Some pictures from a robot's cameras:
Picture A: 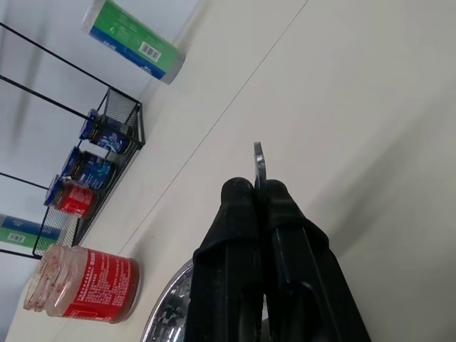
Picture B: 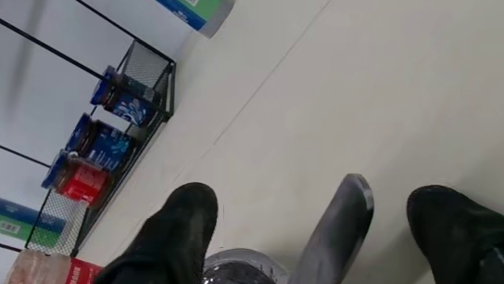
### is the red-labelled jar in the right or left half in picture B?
left

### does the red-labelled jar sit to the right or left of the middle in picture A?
left

